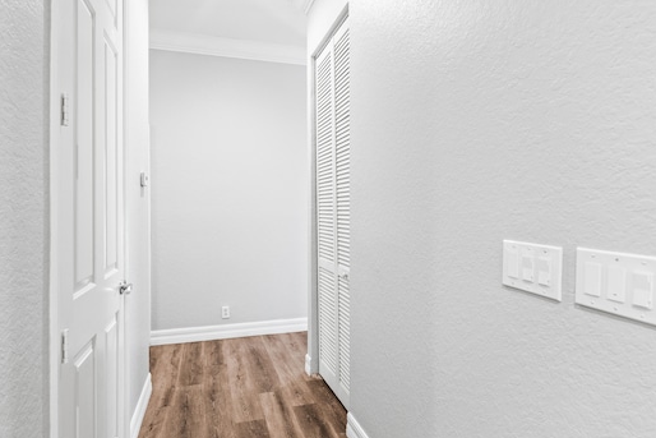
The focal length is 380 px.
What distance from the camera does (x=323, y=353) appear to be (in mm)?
2671

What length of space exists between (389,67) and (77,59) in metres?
1.11

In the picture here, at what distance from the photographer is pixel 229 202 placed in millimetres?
3565

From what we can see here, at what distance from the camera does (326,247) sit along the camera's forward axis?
2.57m

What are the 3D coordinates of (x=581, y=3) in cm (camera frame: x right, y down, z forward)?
(50, -43, 77)

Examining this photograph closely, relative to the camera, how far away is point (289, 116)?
3.72m

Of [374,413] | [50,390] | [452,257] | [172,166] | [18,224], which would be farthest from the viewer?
[172,166]

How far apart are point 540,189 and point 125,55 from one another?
1.86 m

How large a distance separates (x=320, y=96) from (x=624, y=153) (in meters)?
2.12

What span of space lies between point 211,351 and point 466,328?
265 centimetres

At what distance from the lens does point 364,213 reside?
72.2 inches

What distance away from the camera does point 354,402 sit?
6.59ft

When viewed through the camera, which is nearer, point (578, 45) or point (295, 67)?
point (578, 45)

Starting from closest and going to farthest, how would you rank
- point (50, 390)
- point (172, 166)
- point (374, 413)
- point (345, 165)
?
point (50, 390)
point (374, 413)
point (345, 165)
point (172, 166)

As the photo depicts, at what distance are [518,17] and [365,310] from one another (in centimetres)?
134

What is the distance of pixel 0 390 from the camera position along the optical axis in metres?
0.68

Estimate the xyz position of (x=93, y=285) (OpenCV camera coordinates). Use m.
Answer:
(-0.80, 0.23, 1.28)

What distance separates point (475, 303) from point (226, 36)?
3.27 metres

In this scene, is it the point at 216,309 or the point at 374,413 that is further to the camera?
the point at 216,309

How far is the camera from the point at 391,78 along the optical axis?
5.03ft

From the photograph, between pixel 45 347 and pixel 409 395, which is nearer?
pixel 45 347

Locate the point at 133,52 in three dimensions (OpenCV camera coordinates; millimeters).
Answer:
(-1041, -888, 1972)

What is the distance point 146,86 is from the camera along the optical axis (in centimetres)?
237
